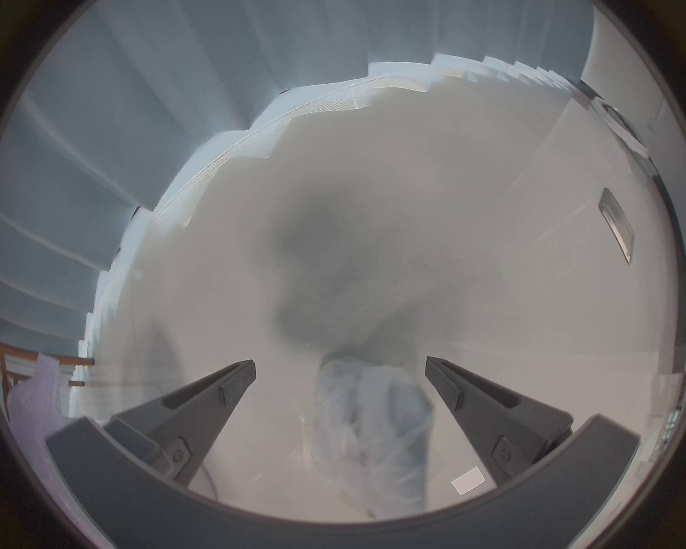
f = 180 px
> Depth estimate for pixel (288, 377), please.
15.1 cm
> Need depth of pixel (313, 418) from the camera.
13.7 cm
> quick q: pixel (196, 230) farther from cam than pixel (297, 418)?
Yes
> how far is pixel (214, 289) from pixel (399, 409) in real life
22.7 cm
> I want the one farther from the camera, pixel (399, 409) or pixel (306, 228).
Pixel (306, 228)
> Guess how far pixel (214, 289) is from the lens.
19.1 cm
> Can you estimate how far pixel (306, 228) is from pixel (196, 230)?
18.3 cm
